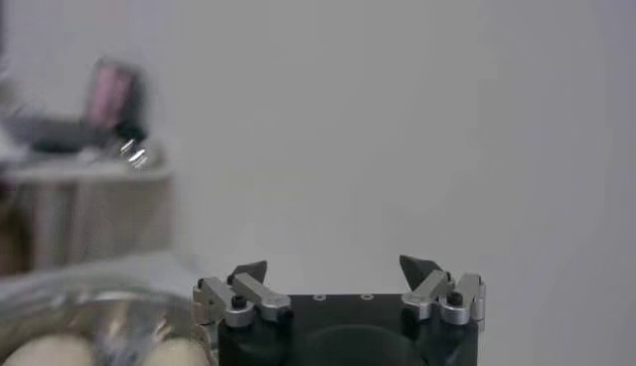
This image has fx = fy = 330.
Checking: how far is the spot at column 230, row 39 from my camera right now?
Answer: 79.1 cm.
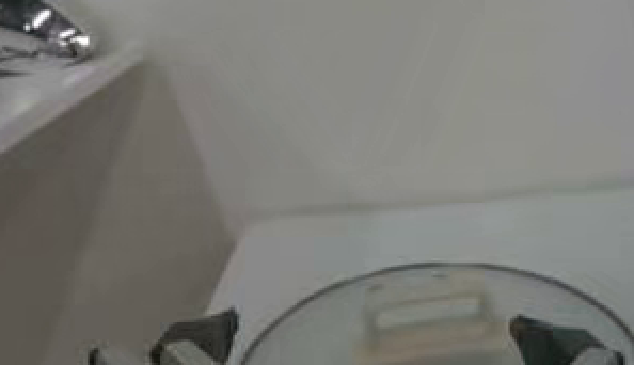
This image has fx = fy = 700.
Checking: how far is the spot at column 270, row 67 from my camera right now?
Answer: 69.9 cm.
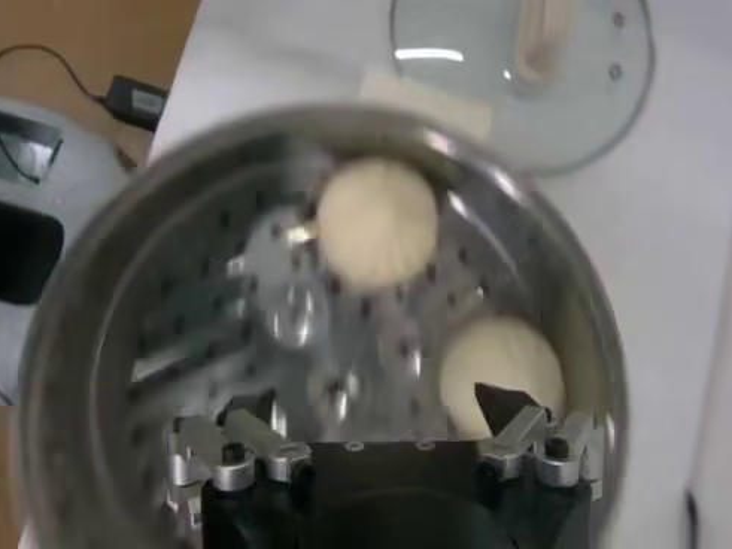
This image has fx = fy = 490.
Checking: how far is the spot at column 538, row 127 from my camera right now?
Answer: 50.0 cm.
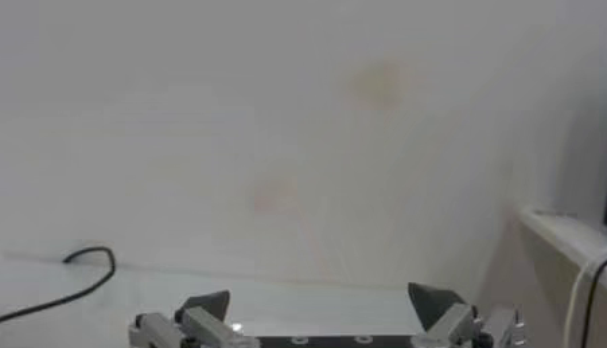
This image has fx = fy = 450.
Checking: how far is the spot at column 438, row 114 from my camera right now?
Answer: 66.3 cm.
